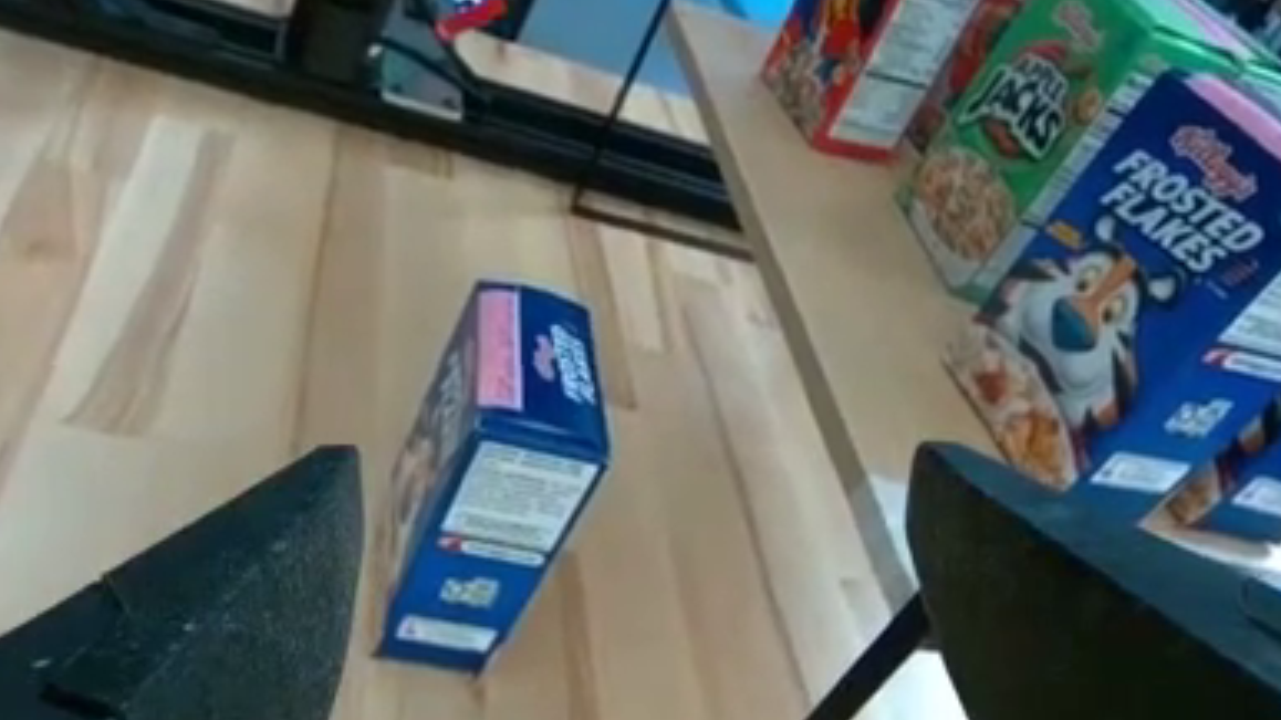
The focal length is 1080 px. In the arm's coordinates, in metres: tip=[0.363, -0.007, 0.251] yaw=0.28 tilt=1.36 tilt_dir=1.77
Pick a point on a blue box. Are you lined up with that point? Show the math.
Blue box: pixel (496, 476)
Where the gripper would land if it went straight down: below the image
Offset right in the image ~ 0.021 m
Offset up in the image ~ 0.160 m
Image right, in the arm's axes = (cos(yaw), sin(yaw)) = (cos(0.28), sin(0.28)) = (0.961, 0.276)
Image up, in the arm's axes = (-sin(yaw), cos(yaw)) = (-0.276, 0.961)
Move = offset right * image right + offset up * image up = 0.021 * (0.961, 0.276) + 0.160 * (-0.276, 0.961) = (-0.024, 0.160) m
Goal = tip + move = (0.363, -0.007) + (-0.024, 0.160) = (0.339, 0.153) m
Distance to move = sqrt((-0.024)**2 + 0.160**2) = 0.162 m
Lined up (within 0.02 m)? 0.162 >= 0.02, so no
